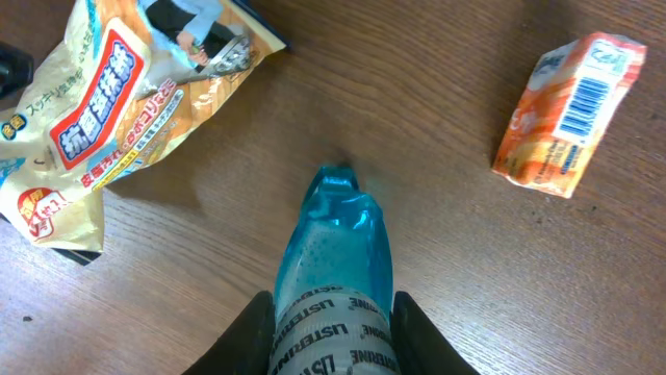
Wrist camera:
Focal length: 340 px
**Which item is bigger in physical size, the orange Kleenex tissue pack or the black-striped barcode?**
the orange Kleenex tissue pack

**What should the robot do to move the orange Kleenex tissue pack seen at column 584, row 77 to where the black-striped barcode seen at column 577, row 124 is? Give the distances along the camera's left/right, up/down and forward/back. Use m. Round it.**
0.00 metres left, then 0.02 metres down, then 0.00 metres forward

